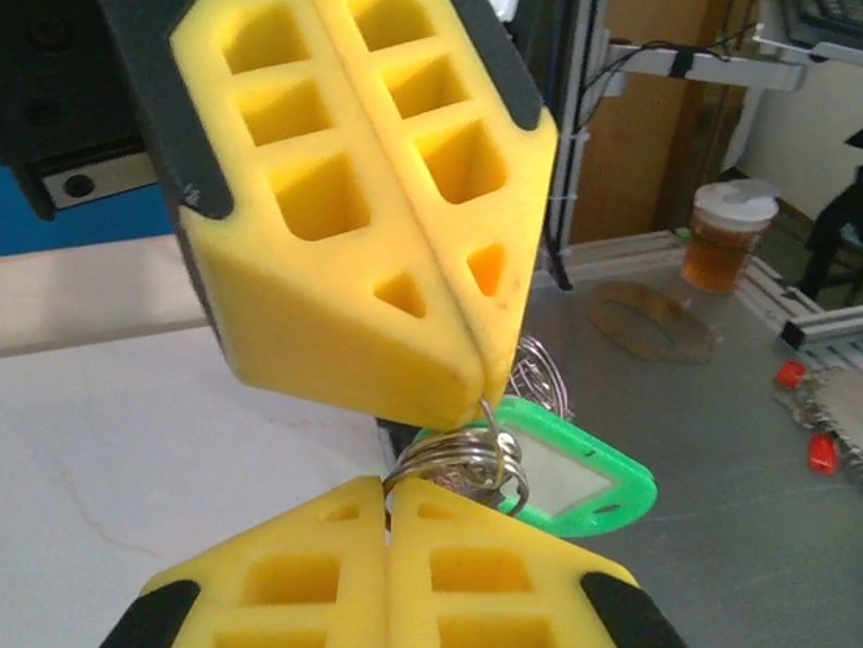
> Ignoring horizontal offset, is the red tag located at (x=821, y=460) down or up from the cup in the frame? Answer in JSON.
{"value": "down"}
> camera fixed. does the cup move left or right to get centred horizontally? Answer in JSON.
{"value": "left"}
